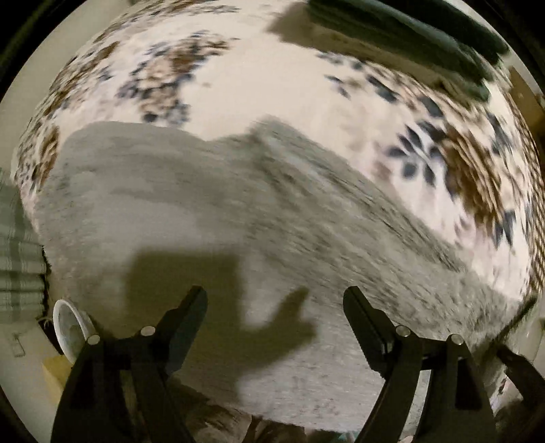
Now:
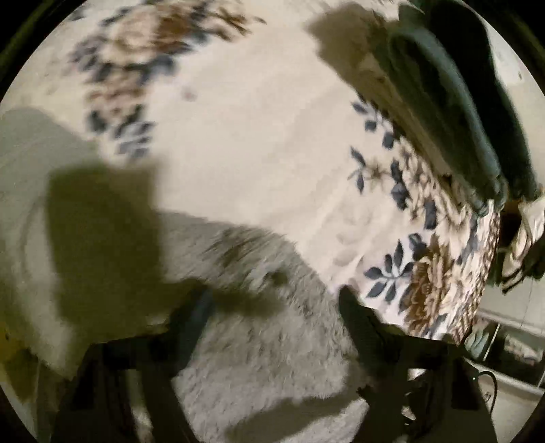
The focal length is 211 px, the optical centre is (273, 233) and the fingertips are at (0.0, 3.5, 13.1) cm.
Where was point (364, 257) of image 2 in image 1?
[376, 141]
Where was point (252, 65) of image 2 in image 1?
[240, 60]
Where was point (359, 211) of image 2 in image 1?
[352, 108]
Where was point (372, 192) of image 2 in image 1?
[356, 94]
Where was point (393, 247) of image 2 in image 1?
[404, 131]
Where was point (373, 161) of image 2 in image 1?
[347, 78]
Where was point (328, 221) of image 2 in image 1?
[326, 117]
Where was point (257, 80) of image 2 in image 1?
[247, 65]
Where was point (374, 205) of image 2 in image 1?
[364, 103]
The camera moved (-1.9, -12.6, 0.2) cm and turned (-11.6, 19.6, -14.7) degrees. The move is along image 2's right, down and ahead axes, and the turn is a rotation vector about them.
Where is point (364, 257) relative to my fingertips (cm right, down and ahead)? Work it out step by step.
Match in image 1: (376, 141)
Lens distortion: too large to triangulate
Estimated depth ≈ 17.7 cm
Right of the camera ≈ 8.2 cm
Down from the camera ≈ 2.2 cm
From the fingertips = (right, down, depth) - fingertips = (8.2, 2.2, 17.7) - (0.0, 3.5, 13.1) = (8.2, -1.3, 4.6) cm
Would the fingertips close on that exact spot? no
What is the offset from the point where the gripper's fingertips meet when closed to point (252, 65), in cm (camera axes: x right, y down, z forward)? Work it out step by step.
Match in image 1: (240, 60)
Lens distortion: too large to triangulate
Estimated depth ≈ 13.2 cm
Right of the camera ≈ -1.7 cm
Down from the camera ≈ -13.7 cm
From the fingertips = (right, down, depth) - fingertips = (-1.7, -13.7, 13.2) - (0.0, 3.5, 13.1) = (-1.7, -17.2, 0.1) cm
Would the fingertips close on that exact spot? no
